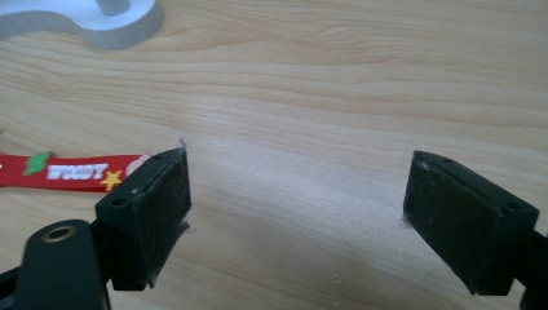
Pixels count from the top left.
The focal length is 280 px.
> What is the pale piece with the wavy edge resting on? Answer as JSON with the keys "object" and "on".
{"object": "pale piece with wavy edge", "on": "wood-grain surface"}
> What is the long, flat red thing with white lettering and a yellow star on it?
It is a red strap or band with decorations on it.
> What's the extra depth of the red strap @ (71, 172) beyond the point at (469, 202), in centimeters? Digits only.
6.6
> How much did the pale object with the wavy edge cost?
Can't tell from the photo.
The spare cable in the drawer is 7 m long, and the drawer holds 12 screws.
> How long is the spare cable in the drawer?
The spare cable is 7 m long.
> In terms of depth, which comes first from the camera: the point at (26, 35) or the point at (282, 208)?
point at (282, 208)
